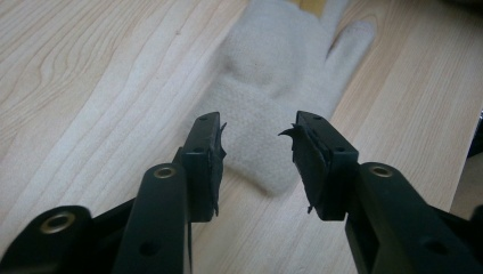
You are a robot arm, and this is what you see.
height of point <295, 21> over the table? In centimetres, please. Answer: roughly 1.7 centimeters
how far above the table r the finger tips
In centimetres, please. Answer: roughly 5.4 centimeters
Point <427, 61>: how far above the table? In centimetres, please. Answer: roughly 0.0 centimeters
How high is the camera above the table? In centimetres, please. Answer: roughly 15.8 centimeters
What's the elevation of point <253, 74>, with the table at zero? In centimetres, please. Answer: roughly 1.7 centimeters
